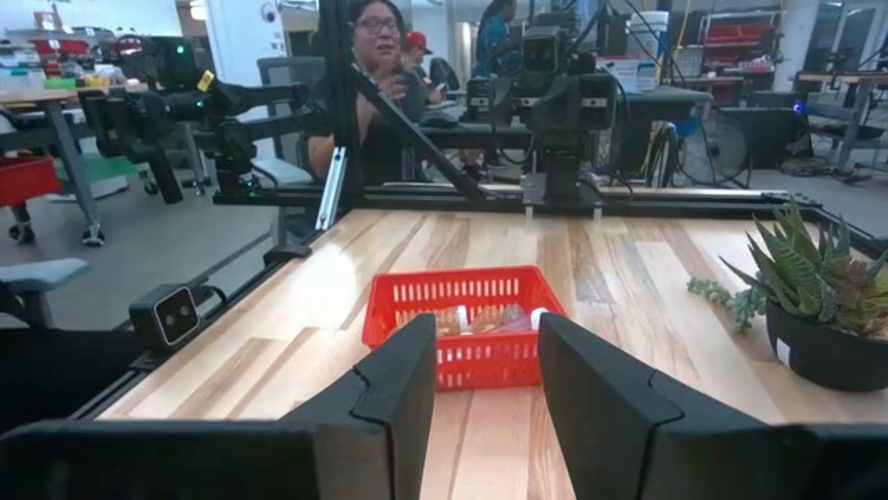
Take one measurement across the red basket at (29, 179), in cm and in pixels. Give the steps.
True size ≈ 23.4 cm
Edge pixels: (30, 157), (30, 197)
Size in pixels = 197 − 157 = 40 px
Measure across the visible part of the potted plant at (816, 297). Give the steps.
True size ≈ 9.7 cm
Edge pixels: (775, 352), (850, 252)
Size in pixels = √((850 − 775)² + (352 − 252)²) = 125 px
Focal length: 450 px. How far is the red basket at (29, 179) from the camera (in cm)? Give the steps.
Depth = focal length × true size ÷ size in pixels = 450 × 23.4 ÷ 40 = 263.2 cm
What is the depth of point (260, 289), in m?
0.531
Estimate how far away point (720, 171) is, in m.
3.429
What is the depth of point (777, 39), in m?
3.763
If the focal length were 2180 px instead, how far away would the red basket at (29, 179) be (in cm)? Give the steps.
Depth = focal length × true size ÷ size in pixels = 2180 × 23.4 ÷ 40 = 1275.3 cm
